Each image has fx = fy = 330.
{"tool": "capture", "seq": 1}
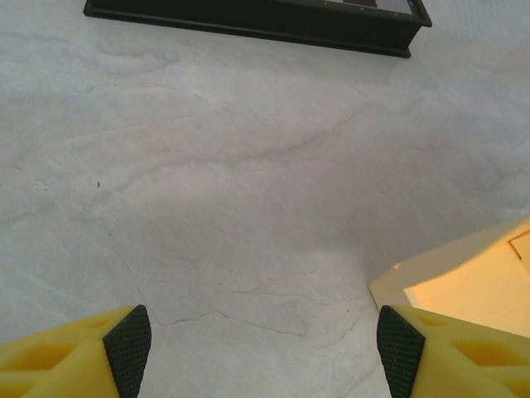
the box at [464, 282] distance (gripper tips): 22.8 cm
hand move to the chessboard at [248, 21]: Left by 1.2 cm, then up by 9.2 cm, then forward by 31.3 cm
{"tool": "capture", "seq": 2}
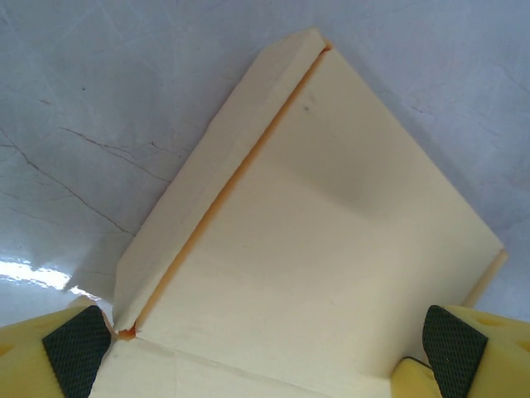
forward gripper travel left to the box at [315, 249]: 2.5 cm
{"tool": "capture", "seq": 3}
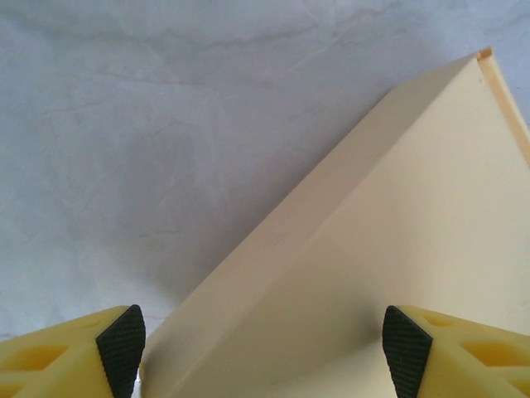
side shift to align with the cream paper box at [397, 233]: Right by 4.2 cm
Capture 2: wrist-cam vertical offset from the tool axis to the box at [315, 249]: Up by 0.8 cm
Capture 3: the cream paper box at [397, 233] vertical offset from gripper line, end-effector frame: Up by 1.8 cm
